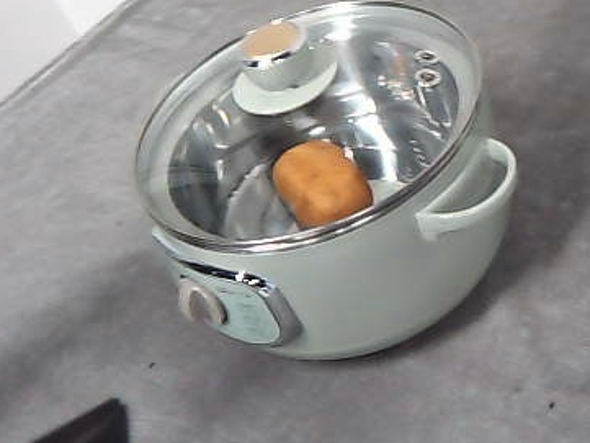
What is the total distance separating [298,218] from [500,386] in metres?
0.179

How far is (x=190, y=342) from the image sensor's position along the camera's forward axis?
57.7cm

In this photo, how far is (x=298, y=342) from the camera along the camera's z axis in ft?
1.558

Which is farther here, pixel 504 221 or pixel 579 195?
pixel 579 195

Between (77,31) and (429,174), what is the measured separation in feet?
4.692

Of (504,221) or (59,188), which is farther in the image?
(59,188)

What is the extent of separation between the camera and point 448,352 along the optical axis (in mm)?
489

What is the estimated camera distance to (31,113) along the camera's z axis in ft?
2.953

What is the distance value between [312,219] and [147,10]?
591 millimetres

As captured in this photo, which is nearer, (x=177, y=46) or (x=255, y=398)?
(x=255, y=398)

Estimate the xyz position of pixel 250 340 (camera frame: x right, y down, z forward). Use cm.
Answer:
(-2.8, 7.7, 48.1)

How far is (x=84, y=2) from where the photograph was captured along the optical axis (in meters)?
1.584

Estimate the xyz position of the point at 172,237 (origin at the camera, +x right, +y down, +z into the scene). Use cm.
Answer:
(-7.5, 1.0, 46.8)

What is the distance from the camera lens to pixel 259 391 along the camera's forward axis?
523mm

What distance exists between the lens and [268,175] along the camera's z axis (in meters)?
0.577

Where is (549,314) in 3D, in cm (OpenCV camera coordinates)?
(17.1, 6.3, 48.1)

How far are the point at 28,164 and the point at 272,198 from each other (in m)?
0.372

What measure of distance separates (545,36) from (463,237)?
1.094 ft

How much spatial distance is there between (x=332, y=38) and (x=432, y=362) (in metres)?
0.246

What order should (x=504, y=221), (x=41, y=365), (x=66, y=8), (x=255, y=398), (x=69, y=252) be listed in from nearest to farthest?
(x=504, y=221)
(x=255, y=398)
(x=41, y=365)
(x=69, y=252)
(x=66, y=8)

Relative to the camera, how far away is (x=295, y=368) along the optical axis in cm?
52.6

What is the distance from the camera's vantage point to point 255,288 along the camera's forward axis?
438 mm

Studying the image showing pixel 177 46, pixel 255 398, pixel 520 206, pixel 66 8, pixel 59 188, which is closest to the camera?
pixel 255 398
